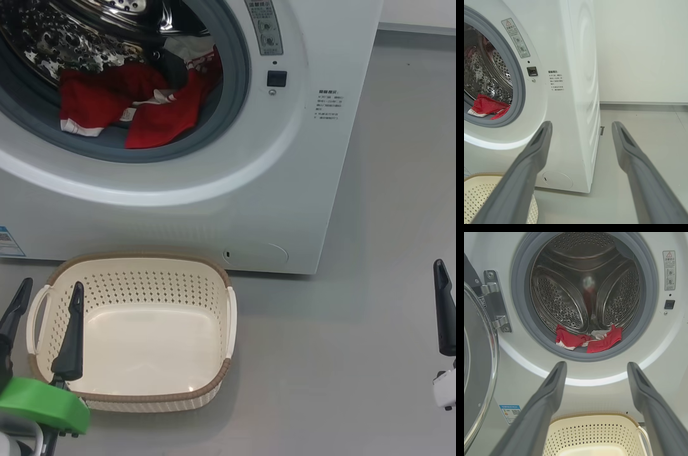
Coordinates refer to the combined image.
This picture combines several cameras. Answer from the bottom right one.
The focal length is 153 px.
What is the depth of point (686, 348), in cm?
40.5
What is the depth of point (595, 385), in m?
0.471
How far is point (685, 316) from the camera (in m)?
0.351
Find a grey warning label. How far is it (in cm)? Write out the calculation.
Location: (669, 270)
Endpoints: (668, 251), (671, 290)
Apparent size = √((671 - 668)² + (290 - 251)²) = 39 px
Actual size ≈ 7.7 cm
Distance from the camera = focal length · actual size / apparent size = 153 · 7.7 / 39 = 30.2 cm
